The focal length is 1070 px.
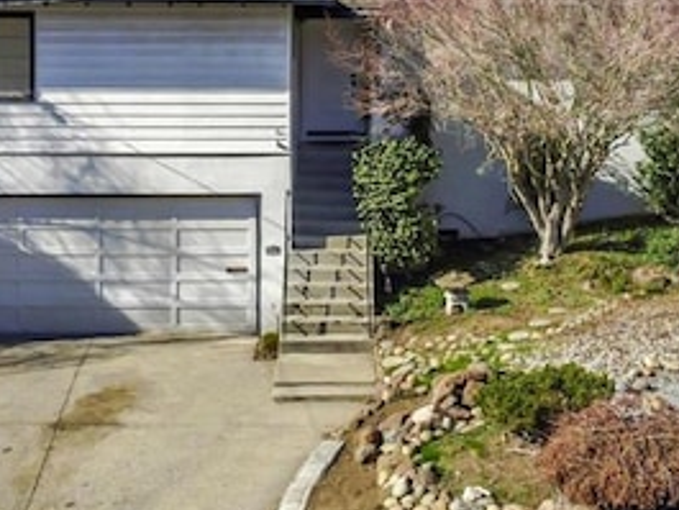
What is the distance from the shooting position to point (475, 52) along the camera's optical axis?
1389 centimetres

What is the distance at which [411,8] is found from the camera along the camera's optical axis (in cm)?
1461

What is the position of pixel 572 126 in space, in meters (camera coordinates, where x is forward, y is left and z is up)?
(13.81, -3.02, 1.66)

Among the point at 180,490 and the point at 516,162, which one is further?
the point at 516,162

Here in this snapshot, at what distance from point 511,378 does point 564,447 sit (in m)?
1.70

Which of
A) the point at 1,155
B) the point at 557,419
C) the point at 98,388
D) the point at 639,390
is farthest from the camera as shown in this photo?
the point at 1,155

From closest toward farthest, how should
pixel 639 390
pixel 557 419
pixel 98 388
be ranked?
pixel 557 419 < pixel 639 390 < pixel 98 388

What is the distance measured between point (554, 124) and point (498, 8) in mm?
1675

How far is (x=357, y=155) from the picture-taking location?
50.5ft

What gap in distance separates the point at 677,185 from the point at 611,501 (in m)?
9.24

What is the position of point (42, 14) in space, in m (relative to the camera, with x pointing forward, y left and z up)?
(14.61, 4.13, 3.34)

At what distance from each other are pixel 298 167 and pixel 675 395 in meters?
8.21

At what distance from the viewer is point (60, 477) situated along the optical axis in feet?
32.6

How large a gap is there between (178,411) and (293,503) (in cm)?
307

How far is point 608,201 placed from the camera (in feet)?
56.4

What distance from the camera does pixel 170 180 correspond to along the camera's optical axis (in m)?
14.9

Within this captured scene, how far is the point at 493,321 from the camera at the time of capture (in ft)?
42.3

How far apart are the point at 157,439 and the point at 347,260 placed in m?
4.62

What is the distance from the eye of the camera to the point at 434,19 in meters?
14.2

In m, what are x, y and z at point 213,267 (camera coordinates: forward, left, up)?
(15.24, 1.76, -0.16)

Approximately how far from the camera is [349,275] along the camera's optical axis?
565 inches

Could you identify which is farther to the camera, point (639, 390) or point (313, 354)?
point (313, 354)

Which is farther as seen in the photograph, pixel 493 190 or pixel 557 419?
pixel 493 190
